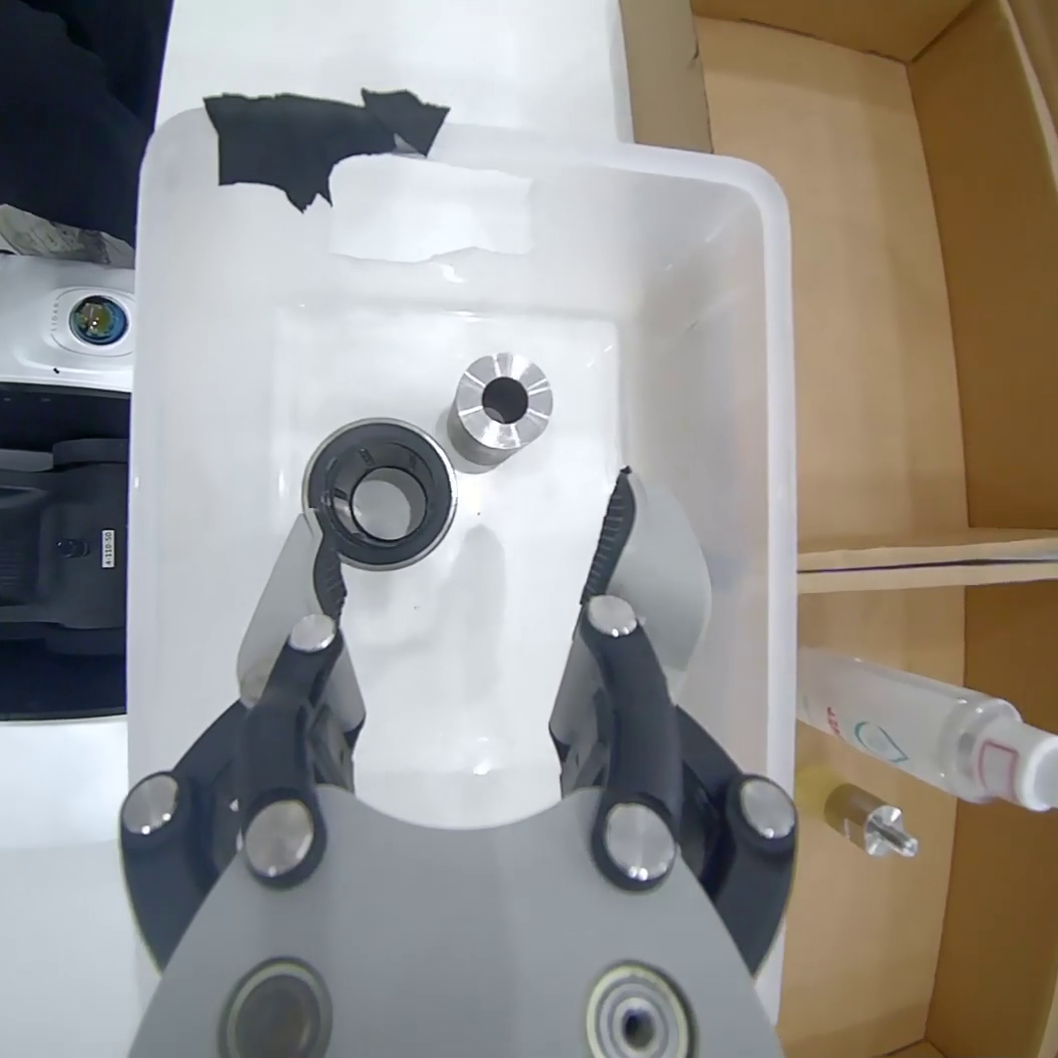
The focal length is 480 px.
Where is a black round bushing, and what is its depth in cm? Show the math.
Location: (388, 457)
Edges: (342, 429), (425, 554)
Span in the image = √((425 − 342)² + (554 − 429)²) = 150 px
Actual span ≈ 5.1 cm
Depth = focal length × actual span / span in the image = 480 × 5.1 / 150 = 16.3 cm
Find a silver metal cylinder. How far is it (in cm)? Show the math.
Location: (503, 402)
Edges: (455, 394), (546, 427)
Span in the image = √((546 − 455)² + (427 − 394)²) = 97 px
Actual span ≈ 3.7 cm
Depth = focal length × actual span / span in the image = 480 × 3.7 / 97 = 18.3 cm
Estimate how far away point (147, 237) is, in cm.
13.0
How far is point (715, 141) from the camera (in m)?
0.252
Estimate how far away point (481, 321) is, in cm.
23.8
